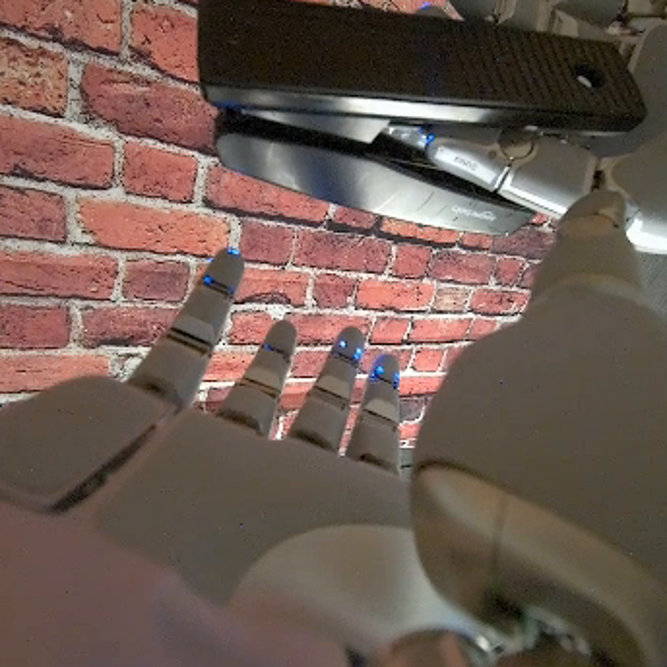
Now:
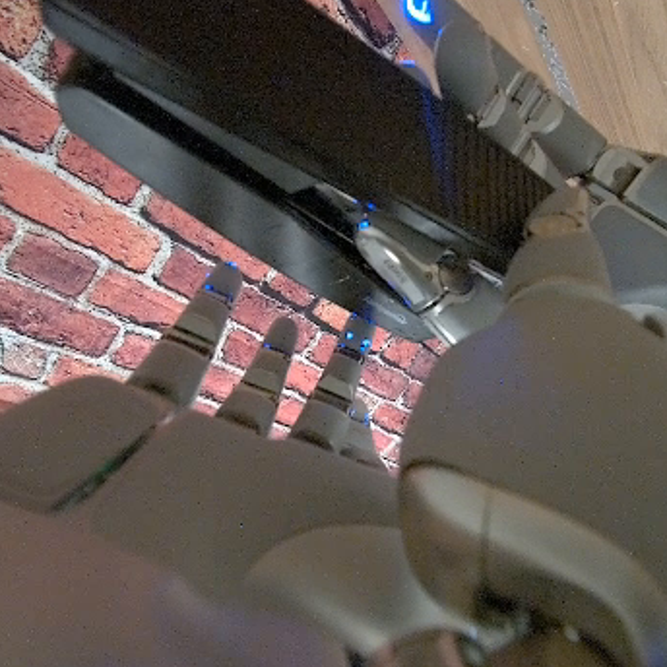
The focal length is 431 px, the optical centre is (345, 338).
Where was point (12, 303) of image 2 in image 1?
[139, 325]
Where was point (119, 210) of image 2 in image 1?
[186, 210]
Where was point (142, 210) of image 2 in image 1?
[204, 201]
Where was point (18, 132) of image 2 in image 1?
[87, 179]
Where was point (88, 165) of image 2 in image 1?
[148, 182]
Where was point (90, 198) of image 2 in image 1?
[160, 210]
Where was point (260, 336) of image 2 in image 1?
[342, 271]
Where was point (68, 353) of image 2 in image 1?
hidden
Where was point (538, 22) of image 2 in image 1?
out of view
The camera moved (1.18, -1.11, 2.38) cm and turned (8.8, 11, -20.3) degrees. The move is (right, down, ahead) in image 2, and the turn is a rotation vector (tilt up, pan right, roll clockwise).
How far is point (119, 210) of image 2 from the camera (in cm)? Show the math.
In image 1: (186, 210)
Lens distortion: small, but non-square pixels can throw off triangulation
Depth ≈ 52.7 cm
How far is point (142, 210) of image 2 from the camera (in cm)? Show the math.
In image 1: (204, 201)
Lens distortion: small, but non-square pixels can throw off triangulation
Depth ≈ 53.7 cm
